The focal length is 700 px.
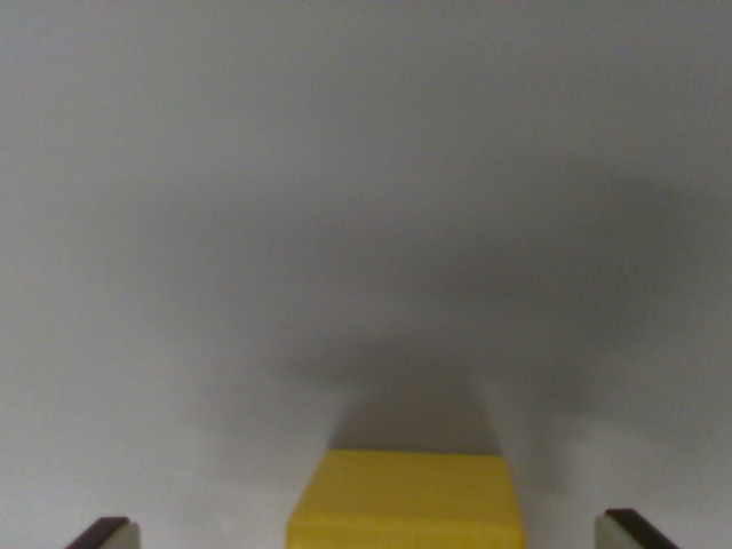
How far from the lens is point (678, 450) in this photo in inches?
6.50

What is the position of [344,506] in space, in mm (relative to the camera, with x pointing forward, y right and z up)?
(134, -5, -43)

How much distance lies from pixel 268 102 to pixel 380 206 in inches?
1.44

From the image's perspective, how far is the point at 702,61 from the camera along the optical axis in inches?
6.27

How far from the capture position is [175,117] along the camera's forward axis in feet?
0.56

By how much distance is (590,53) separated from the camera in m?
0.16

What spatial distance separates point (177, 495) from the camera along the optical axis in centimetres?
17.5

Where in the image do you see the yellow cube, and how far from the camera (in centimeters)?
(406,496), 14.0 centimeters

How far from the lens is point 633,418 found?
0.17 meters

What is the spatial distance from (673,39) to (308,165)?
88 millimetres

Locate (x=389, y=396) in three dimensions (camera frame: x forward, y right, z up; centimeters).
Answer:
(16.9, 0.5, -2.8)

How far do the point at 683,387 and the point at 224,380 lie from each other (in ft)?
0.36

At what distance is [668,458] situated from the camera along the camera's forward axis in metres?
0.17

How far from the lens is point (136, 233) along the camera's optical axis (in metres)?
0.17

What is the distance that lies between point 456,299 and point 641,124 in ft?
0.19
